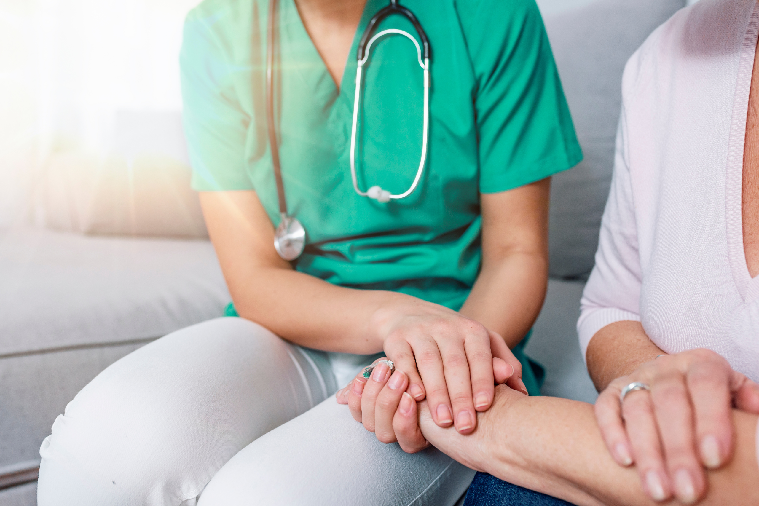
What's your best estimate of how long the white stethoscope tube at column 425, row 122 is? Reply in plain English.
My estimate is 18.5 centimeters.
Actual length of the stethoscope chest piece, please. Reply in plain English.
Roughly 5.2 centimeters.
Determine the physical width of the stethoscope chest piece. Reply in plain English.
Around 3.6 centimeters, I'd say.
